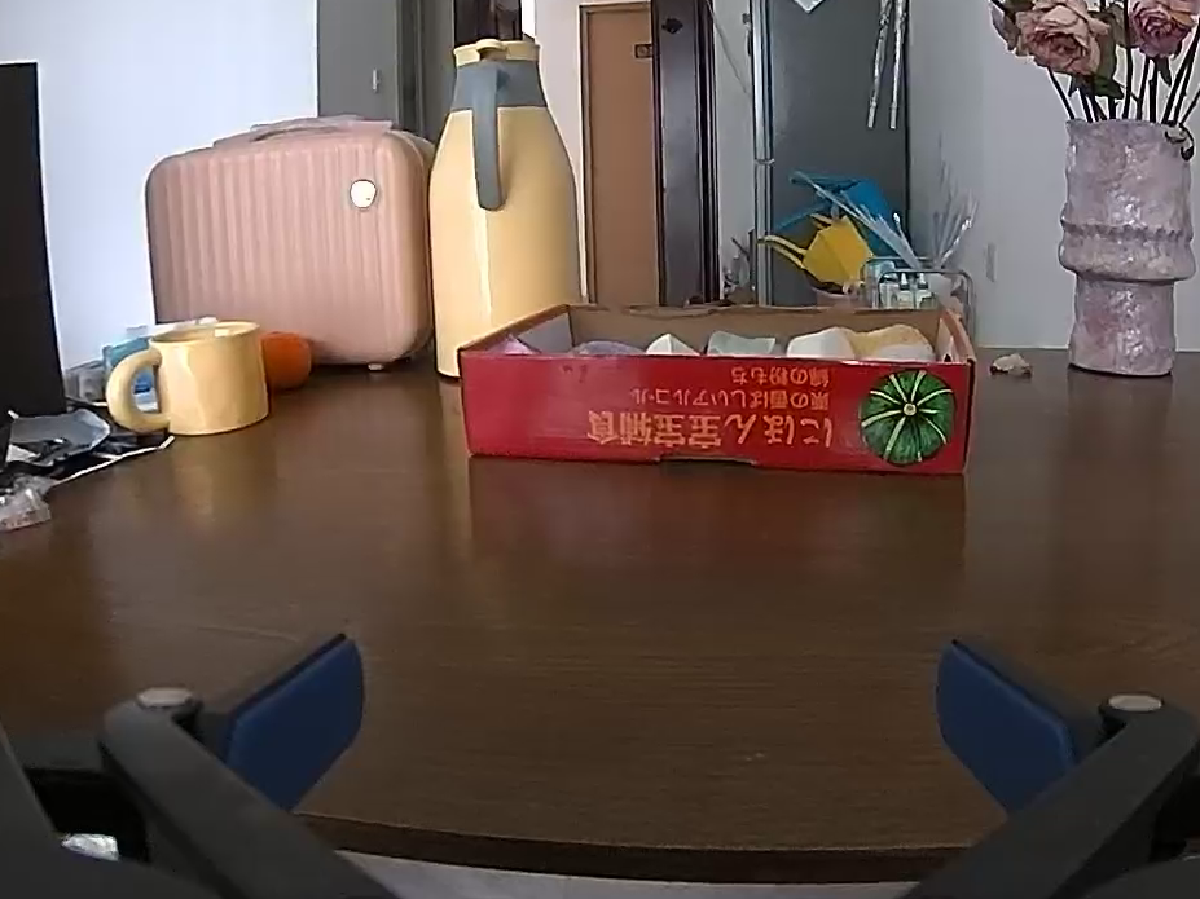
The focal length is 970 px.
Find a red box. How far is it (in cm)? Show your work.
Location: (554, 404)
Edges: (462, 386), (972, 393)
Size in the image = √((972 − 462)² + (393 − 386)²) = 510 px
Physical size ≈ 32.3 cm
Depth = focal length × physical size / size in the image = 970 × 32.3 / 510 = 61.4 cm
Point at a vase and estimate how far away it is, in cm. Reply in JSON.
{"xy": [1129, 176], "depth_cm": 79.0}
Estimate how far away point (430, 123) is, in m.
4.278
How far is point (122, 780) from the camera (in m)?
0.079
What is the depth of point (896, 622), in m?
0.390
